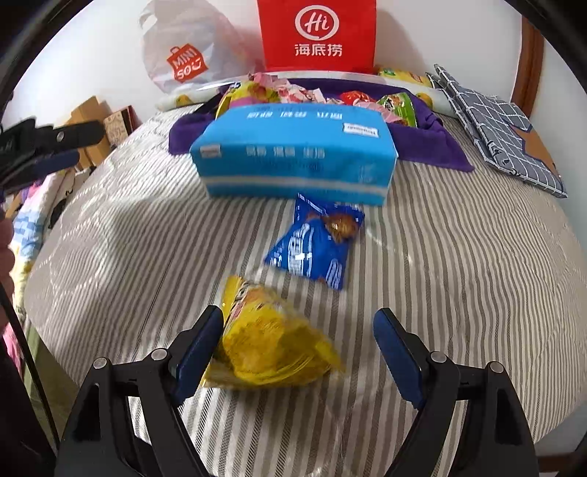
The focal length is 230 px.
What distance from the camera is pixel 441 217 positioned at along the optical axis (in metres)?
0.169

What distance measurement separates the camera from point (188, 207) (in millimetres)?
188

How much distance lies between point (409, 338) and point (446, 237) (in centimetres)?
11.9

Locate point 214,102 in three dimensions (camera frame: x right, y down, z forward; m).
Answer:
(-0.139, -0.246, 0.298)

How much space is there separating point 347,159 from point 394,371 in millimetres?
129

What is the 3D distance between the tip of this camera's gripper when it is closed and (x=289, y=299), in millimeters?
12

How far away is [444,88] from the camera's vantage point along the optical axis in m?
0.302

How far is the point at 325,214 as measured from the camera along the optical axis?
153 mm

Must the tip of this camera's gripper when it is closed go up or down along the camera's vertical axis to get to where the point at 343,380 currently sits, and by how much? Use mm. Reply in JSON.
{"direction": "down", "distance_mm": 34}

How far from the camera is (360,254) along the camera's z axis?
0.151m

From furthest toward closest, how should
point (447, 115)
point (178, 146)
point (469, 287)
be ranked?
point (447, 115) > point (178, 146) > point (469, 287)

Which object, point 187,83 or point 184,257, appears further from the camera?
point 187,83

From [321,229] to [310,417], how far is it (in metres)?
0.113

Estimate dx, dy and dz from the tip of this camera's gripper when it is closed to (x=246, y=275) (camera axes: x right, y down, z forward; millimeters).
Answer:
(-35, -20, 18)

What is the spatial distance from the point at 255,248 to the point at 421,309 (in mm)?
120

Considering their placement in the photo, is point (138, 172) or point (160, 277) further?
point (138, 172)

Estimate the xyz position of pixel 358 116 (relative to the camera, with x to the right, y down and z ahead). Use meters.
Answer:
(0.049, -0.108, 0.155)

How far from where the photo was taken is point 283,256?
0.143 metres

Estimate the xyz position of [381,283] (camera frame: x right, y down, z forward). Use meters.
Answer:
(0.054, 0.021, 0.138)

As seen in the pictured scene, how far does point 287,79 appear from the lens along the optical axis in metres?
0.304

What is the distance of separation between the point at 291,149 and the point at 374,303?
0.114 m

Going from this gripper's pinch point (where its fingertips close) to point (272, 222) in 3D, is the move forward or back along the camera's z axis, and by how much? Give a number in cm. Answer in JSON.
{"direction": "forward", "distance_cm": 4.2}

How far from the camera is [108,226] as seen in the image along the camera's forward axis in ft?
0.615

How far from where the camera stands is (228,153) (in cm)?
15.1

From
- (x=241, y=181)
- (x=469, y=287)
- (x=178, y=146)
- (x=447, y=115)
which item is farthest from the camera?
(x=447, y=115)

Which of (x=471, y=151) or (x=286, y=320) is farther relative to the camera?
(x=471, y=151)
